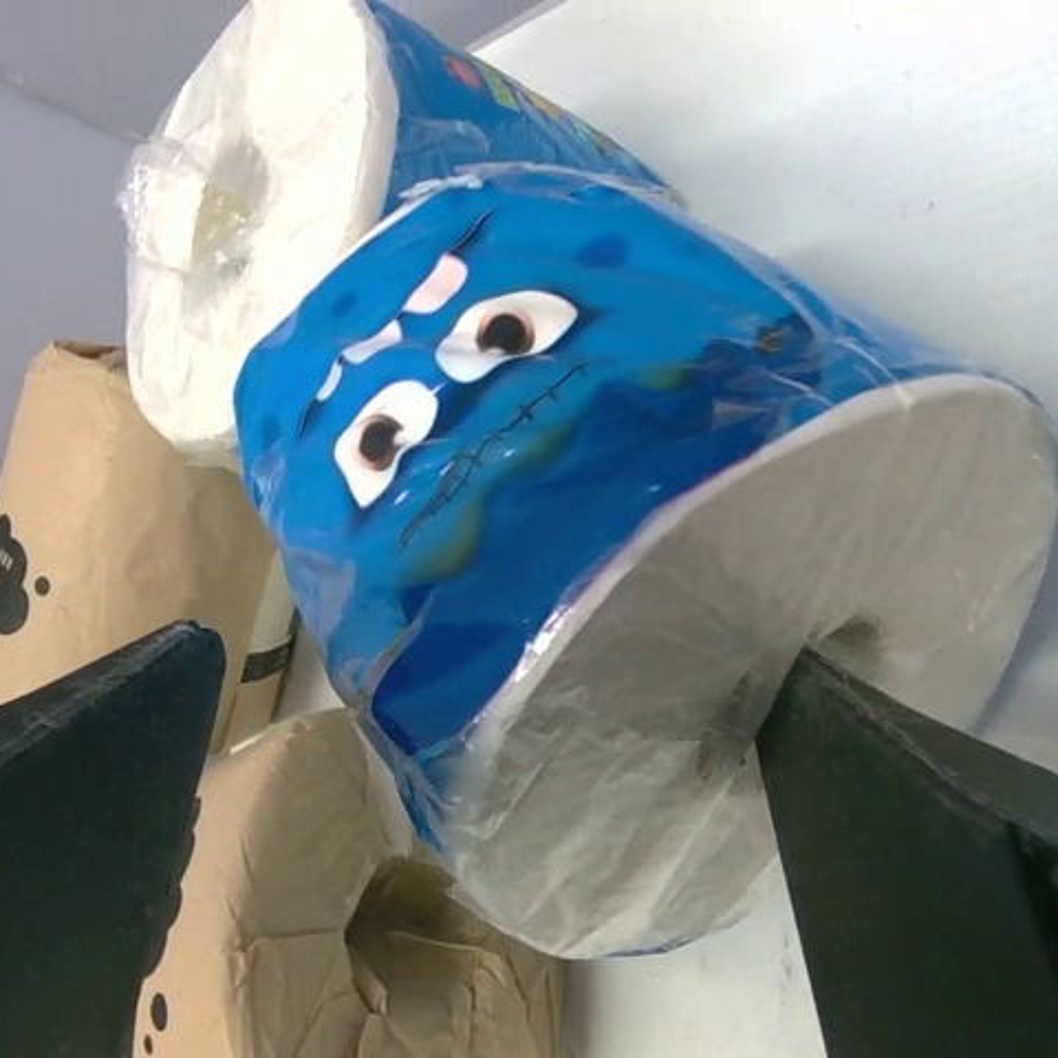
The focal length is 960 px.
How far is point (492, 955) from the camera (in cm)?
22.5
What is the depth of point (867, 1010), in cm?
9.8
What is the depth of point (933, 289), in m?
0.20
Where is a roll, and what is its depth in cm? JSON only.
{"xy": [624, 474], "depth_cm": 10.5}
